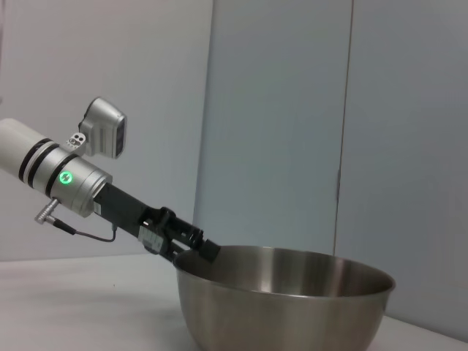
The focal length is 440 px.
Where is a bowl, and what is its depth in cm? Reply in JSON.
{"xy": [262, 299], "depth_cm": 34.8}
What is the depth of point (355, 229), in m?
0.66
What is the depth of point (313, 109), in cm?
73.8
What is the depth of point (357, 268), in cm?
49.3
